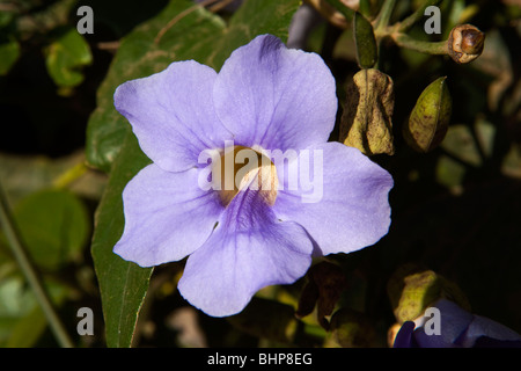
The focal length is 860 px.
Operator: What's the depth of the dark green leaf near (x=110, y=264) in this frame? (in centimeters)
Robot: 26.8
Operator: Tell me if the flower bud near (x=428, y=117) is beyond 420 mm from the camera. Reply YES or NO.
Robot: NO.
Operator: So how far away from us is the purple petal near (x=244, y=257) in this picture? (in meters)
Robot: 0.232
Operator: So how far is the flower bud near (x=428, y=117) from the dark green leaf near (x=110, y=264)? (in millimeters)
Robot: 107
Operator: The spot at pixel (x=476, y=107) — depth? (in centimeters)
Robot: 34.7
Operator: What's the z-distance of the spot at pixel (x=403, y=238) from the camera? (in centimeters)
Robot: 33.5
